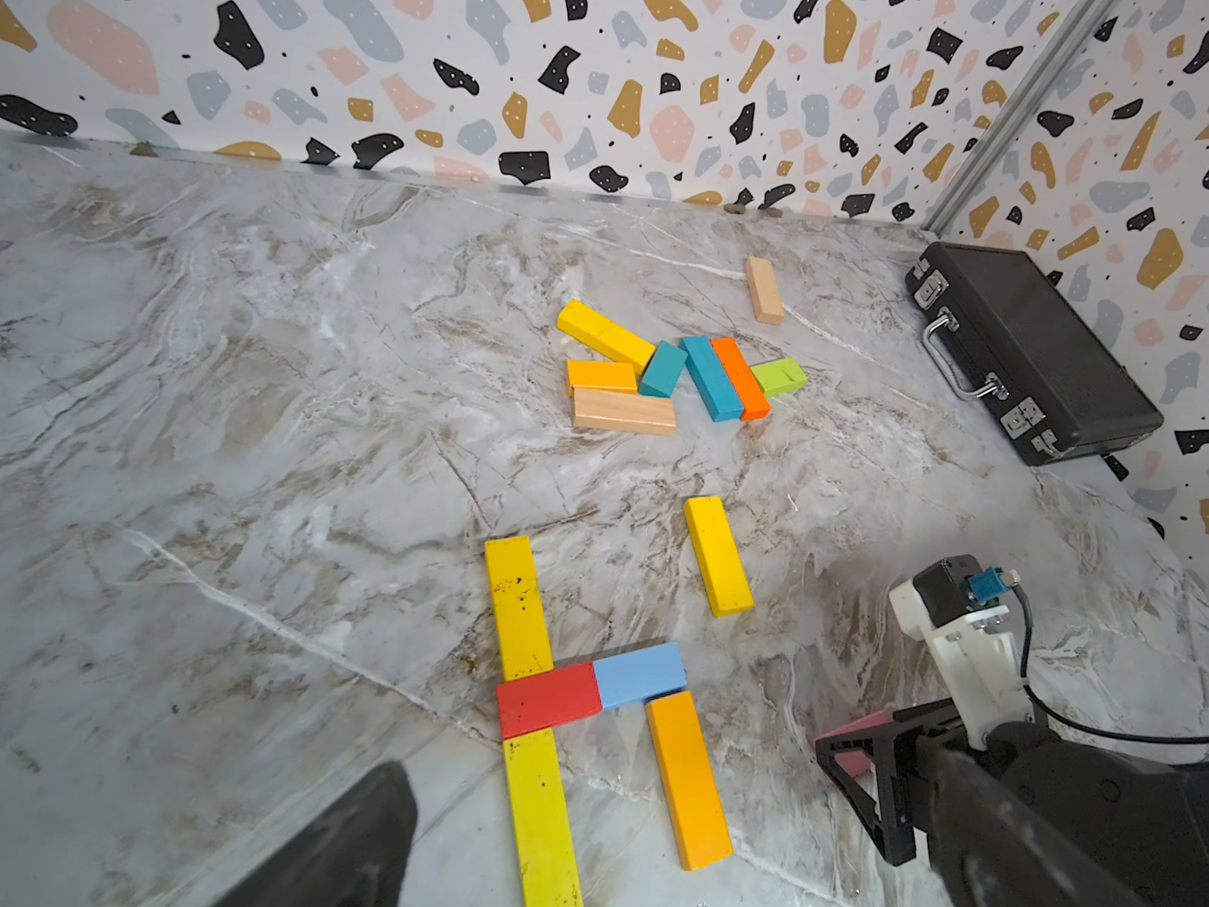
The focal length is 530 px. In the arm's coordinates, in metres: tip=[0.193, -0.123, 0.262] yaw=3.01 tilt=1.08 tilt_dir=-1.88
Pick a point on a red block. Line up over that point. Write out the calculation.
Red block: pixel (542, 701)
Spot straight below the gripper: (531, 834)
Gap right in the picture ≈ -0.003 m
Gap up in the picture ≈ 0.064 m
Picture right, in the arm's axes = (cos(yaw), sin(yaw)) = (cos(3.01), sin(3.01)) = (-0.991, 0.131)
Picture up, in the arm's axes = (-sin(yaw), cos(yaw)) = (-0.131, -0.991)
Move = gap right · picture right + gap up · picture up = -0.003 · (-0.991, 0.131) + 0.064 · (-0.131, -0.991) = (-0.005, -0.064) m
Goal = tip + move = (0.193, -0.123) + (-0.005, -0.064) = (0.188, -0.187) m
Length of the move = √((-0.005)² + (-0.064)²) = 0.064 m
Already lined up (within 0.02 m)? 0.064 ≥ 0.02, so no
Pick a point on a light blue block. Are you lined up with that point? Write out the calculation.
Light blue block: pixel (641, 675)
Spot straight below the gripper: (531, 834)
Gap right in the picture ≈ 0.059 m
Gap up in the picture ≈ 0.083 m
Picture right, in the arm's axes = (cos(yaw), sin(yaw)) = (cos(3.01), sin(3.01)) = (-0.991, 0.131)
Picture up, in the arm's axes = (-sin(yaw), cos(yaw)) = (-0.131, -0.991)
Move = gap right · picture right + gap up · picture up = 0.059 · (-0.991, 0.131) + 0.083 · (-0.131, -0.991) = (-0.069, -0.075) m
Goal = tip + move = (0.193, -0.123) + (-0.069, -0.075) = (0.124, -0.198) m
Length of the move = √((-0.069)² + (-0.075)²) = 0.102 m
Lined up (within 0.02 m)? 0.102 ≥ 0.02, so no
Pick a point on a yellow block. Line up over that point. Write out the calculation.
Yellow block: pixel (704, 841)
Spot straight below the gripper: (531, 834)
Gap right in the picture ≈ 0.099 m
Gap up in the picture ≈ -0.002 m
Picture right, in the arm's axes = (cos(yaw), sin(yaw)) = (cos(3.01), sin(3.01)) = (-0.991, 0.131)
Picture up, in the arm's axes = (-sin(yaw), cos(yaw)) = (-0.131, -0.991)
Move = gap right · picture right + gap up · picture up = 0.099 · (-0.991, 0.131) + (-0.002) · (-0.131, -0.991) = (-0.098, 0.015) m
Goal = tip + move = (0.193, -0.123) + (-0.098, 0.015) = (0.095, -0.108) m
Length of the move = √((-0.098)² + 0.015²) = 0.099 m
Already lined up (within 0.02 m)? 0.099 ≥ 0.02, so no
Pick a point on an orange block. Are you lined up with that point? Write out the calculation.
Orange block: pixel (755, 405)
Spot straight below the gripper: (531, 834)
Gap right in the picture ≈ 0.161 m
Gap up in the picture ≈ 0.328 m
Picture right, in the arm's axes = (cos(yaw), sin(yaw)) = (cos(3.01), sin(3.01)) = (-0.991, 0.131)
Picture up, in the arm's axes = (-sin(yaw), cos(yaw)) = (-0.131, -0.991)
Move = gap right · picture right + gap up · picture up = 0.161 · (-0.991, 0.131) + 0.328 · (-0.131, -0.991) = (-0.203, -0.304) m
Goal = tip + move = (0.193, -0.123) + (-0.203, -0.304) = (-0.010, -0.427) m
Length of the move = √((-0.203)² + (-0.304)²) = 0.366 m
Lined up (within 0.02 m)? 0.366 ≥ 0.02, so no
